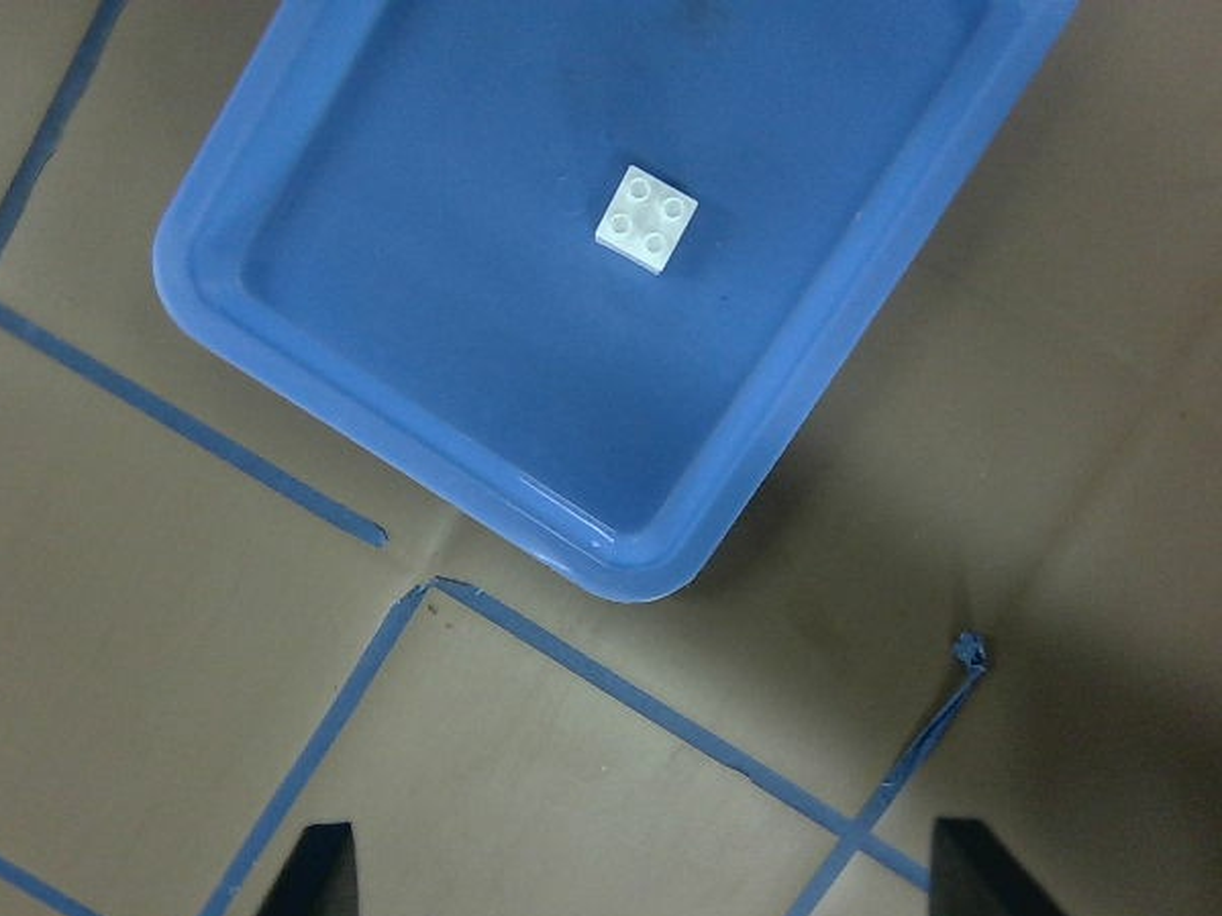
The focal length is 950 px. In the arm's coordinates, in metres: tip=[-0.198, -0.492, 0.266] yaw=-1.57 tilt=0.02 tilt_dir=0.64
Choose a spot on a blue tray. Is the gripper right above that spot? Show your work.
Blue tray: at (376, 243)
Where the gripper would land: (615, 572)
Gap right in the picture ≈ -0.102 m
Gap up in the picture ≈ 0.145 m
Picture right, in the arm's axes = (cos(yaw), sin(yaw)) = (cos(-1.57), sin(-1.57)) = (0.001, -1.000)
Picture up, in the arm's axes = (-sin(yaw), cos(yaw)) = (1.000, 0.001)
Move = gap right × picture right + gap up × picture up = -0.102 × (0.001, -1.000) + 0.145 × (1.000, 0.001) = (0.145, 0.102) m
Target = tip + move = (-0.198, -0.492) + (0.145, 0.102) = (-0.053, -0.390) m
Distance to move = √(0.145² + 0.102²) = 0.177 m
Lined up (within 0.02 m)? 0.177 ≥ 0.02, so no
